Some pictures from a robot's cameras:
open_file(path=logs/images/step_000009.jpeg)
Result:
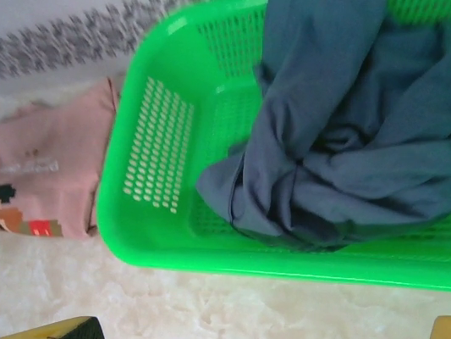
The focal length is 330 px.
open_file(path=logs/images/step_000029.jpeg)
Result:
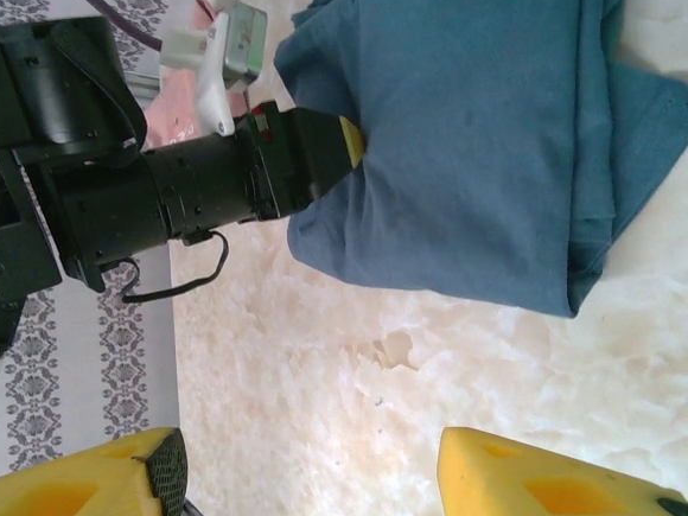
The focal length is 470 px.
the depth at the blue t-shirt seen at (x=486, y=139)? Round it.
23cm
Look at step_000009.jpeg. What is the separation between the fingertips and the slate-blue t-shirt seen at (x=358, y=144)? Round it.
20cm
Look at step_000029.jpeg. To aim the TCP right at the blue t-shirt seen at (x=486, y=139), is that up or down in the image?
up
